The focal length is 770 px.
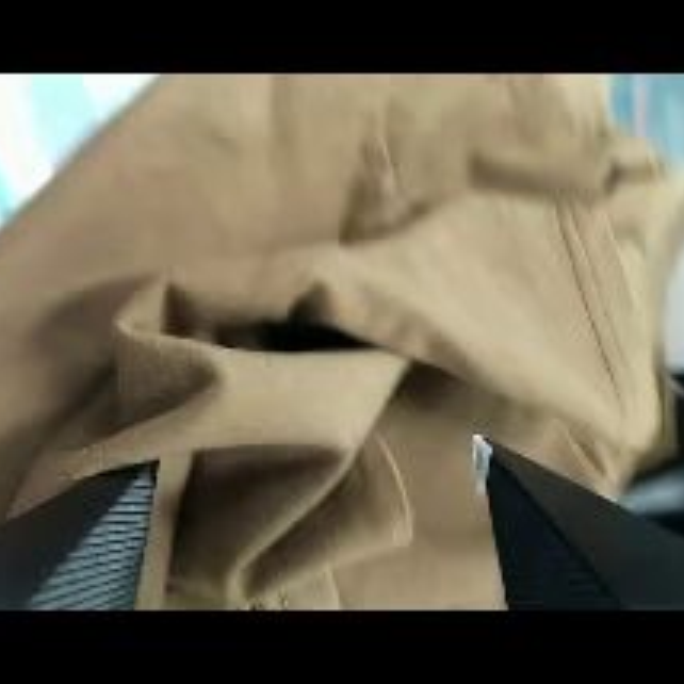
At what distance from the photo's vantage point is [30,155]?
0.582 ft

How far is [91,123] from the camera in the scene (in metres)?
0.19

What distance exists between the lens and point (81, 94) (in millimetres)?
183

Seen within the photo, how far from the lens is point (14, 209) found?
0.578 feet

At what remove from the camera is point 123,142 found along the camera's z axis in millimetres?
190

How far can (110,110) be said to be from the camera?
188 millimetres

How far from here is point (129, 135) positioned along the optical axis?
0.19m

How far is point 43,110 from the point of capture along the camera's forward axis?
0.583 ft
